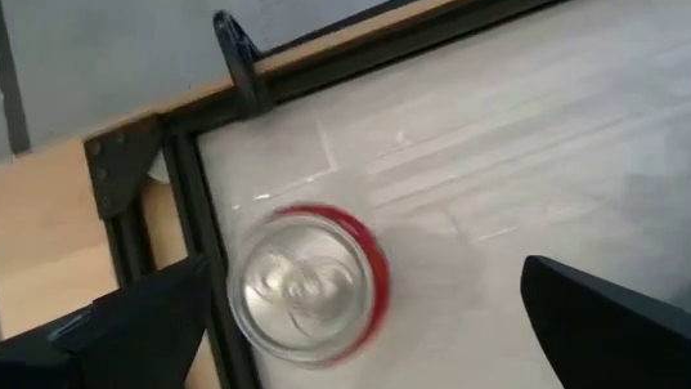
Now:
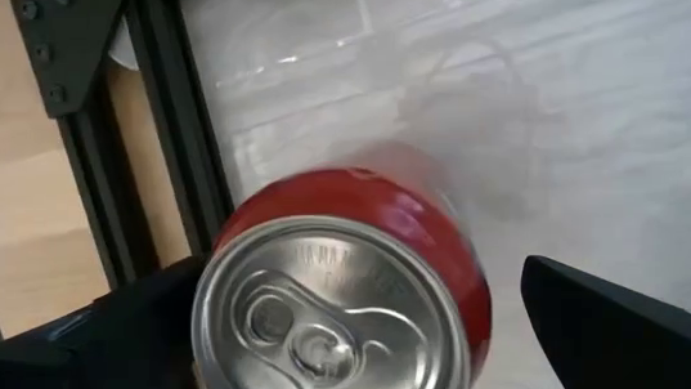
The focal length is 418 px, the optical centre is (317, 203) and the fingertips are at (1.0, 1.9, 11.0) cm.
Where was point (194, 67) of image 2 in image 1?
[207, 180]
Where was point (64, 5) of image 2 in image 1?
[122, 144]
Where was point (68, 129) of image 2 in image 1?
[112, 227]
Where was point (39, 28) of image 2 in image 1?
[101, 159]
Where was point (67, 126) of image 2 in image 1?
[111, 226]
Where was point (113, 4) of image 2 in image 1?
[155, 141]
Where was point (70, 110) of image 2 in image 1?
[117, 211]
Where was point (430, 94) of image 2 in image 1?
[380, 223]
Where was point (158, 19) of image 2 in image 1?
[185, 149]
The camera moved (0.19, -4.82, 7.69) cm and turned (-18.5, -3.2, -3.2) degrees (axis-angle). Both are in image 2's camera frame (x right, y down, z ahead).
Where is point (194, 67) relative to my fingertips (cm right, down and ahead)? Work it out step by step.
Same point in image 1: (207, 180)
Lens distortion: small
With the camera's turn undone = (207, 180) rotated by (18.5, 3.2, 3.2) degrees = (230, 32)
Disparity in x = 230 - 194 = 36 px
Pixels from centre = 230 - 317 = -87 px
Depth = (focal length × move right - pixels from centre × move ahead) / disparity = (418 × 0.19 - (-87) × 7.69) / 36 = (79.42 - (-669.03)) / 36 = 748.45 / 36 = 20.8 cm
Right of the camera = (x - centre x) × depth / focal length = (194 - 317) × 20.8 / 418 = -6.1 cm
Down from the camera = (y - centre y) × depth / focal length = (67 - 203) × 20.8 / 418 = -6.8 cm
Offset = (right, down, depth) - fingertips = (-6.1, -6.8, 20.8) - (1.0, 1.9, 11.0) = (-7.1, -8.7, 9.8) cm
Between the fingers? no
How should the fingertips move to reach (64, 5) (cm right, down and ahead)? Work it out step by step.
Same point in image 1: (122, 144)
Lens distortion: small
With the camera's turn undone = (122, 144) rotated by (18.5, 3.2, 3.2) degrees = (138, -14)
Disparity in x = 138 - 64 = 74 px
Pixels from centre = 138 - 317 = -179 px
Depth = (focal length × move right - pixels from centre × move ahead) / disparity = (418 × 0.19 - (-179) × 7.69) / 74 = (79.42 - (-1376.51)) / 74 = 1455.93 / 74 = 19.7 cm
Right of the camera ≈ -12.1 cm
Down from the camera ≈ -9.5 cm
Offset = (right, down, depth) - fingertips = (-12.1, -9.5, 19.7) - (1.0, 1.9, 11.0) = (-13.1, -11.4, 8.7) cm
Between the fingers? no
